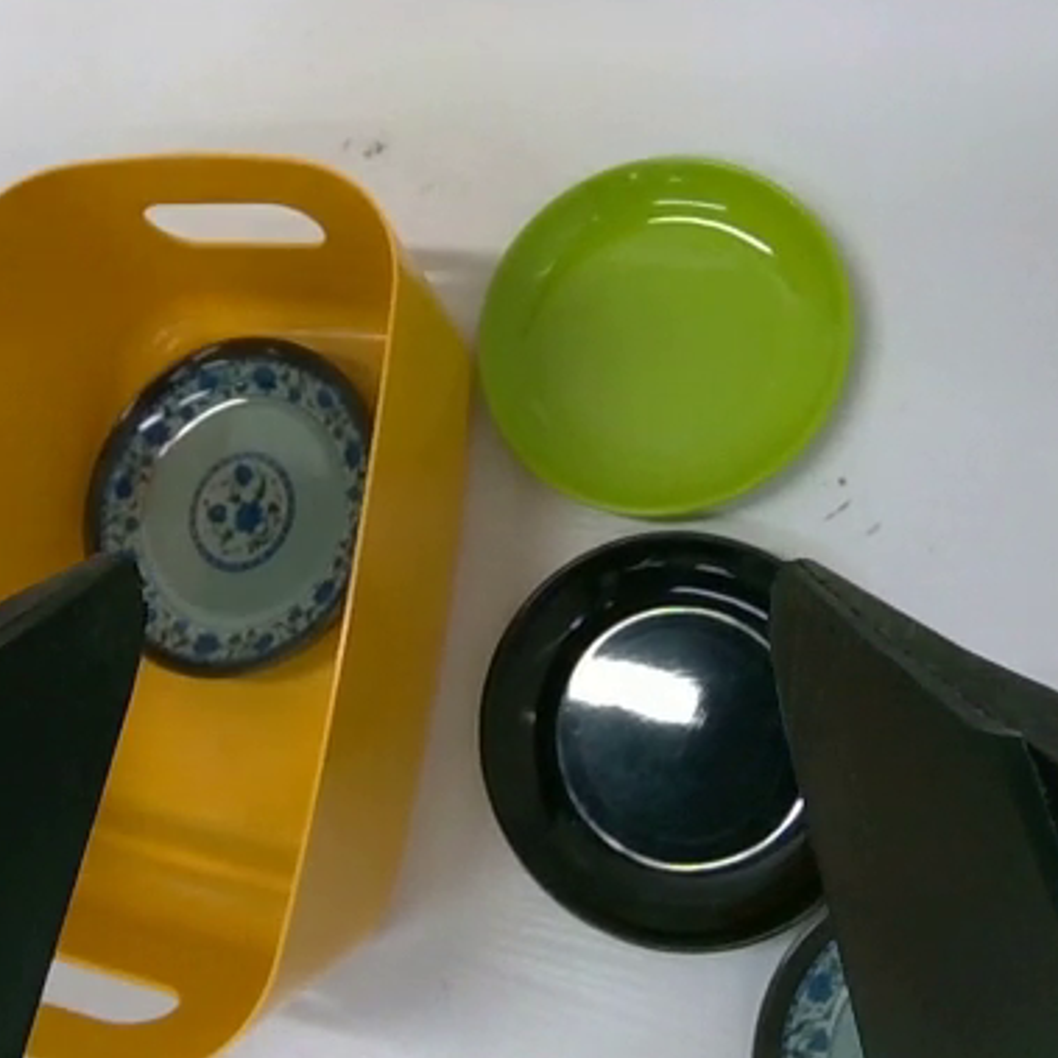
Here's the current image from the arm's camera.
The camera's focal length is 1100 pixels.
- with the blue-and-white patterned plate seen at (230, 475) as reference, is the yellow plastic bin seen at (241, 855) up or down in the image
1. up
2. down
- 2
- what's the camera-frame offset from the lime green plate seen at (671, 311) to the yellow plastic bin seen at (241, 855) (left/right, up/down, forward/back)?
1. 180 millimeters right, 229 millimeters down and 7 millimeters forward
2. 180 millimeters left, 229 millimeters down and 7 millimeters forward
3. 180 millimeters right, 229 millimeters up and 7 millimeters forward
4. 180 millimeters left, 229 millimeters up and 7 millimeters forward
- 2
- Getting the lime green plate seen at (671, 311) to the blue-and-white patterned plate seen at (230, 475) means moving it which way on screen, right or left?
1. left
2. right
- 1
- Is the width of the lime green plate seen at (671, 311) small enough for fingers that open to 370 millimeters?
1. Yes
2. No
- 1
